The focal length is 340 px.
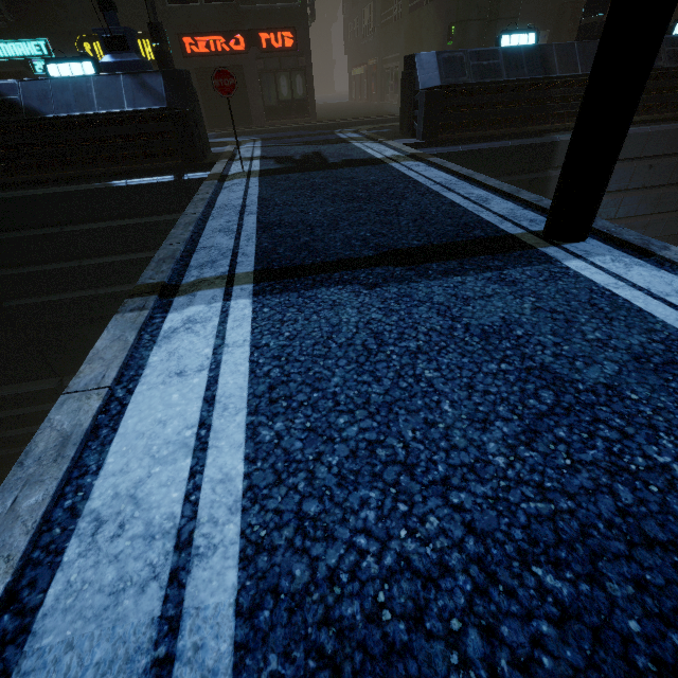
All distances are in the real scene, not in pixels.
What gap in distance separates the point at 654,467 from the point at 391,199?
4.49 metres

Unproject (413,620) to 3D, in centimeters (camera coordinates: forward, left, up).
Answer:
(110, -24, -91)

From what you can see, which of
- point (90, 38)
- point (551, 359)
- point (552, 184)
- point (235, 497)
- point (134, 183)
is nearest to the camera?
point (235, 497)

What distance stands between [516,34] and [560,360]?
12.7 metres

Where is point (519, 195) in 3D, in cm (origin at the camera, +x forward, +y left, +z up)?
(474, -252, 201)

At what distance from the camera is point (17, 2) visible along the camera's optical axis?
13.0 m

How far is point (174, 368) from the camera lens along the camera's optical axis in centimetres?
221

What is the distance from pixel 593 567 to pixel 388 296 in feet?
6.64

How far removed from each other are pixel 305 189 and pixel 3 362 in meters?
12.0

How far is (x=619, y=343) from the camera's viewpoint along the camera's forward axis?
6.97 feet

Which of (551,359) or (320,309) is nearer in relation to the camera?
(551,359)

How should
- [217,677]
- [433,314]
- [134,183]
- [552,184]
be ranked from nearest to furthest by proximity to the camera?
1. [217,677]
2. [433,314]
3. [134,183]
4. [552,184]

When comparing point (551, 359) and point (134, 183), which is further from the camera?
point (134, 183)

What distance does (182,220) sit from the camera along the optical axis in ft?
15.7

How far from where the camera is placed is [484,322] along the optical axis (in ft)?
7.86

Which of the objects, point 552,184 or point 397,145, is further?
point 552,184

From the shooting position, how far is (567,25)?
669 inches

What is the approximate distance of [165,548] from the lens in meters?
1.32

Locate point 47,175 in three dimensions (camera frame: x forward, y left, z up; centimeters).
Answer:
(898, 773, 433)

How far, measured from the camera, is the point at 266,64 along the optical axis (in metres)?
16.7

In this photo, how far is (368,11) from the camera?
2741cm

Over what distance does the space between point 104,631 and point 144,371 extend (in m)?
1.44

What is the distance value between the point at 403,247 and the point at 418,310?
4.13ft
